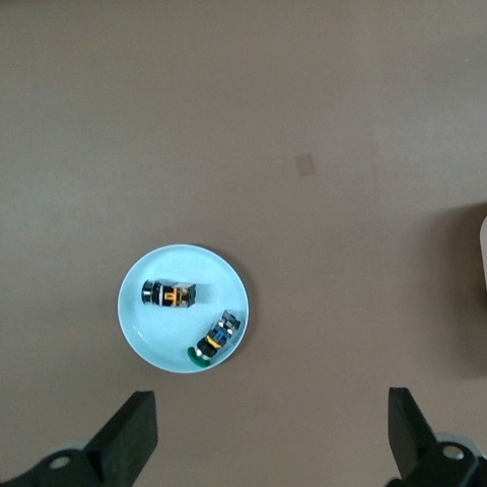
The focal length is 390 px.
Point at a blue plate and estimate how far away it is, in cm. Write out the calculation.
Pixel: (159, 334)
Edge pixels: (118, 308), (248, 308)
Size in pixels = 248 - 118 = 130 px
Actual size: about 18.7 cm
Depth = focal length * actual size / size in pixels = 390 * 18.7 / 130 = 56.1 cm
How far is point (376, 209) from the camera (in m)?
0.557
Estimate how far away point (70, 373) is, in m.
0.581
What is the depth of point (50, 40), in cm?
53.9
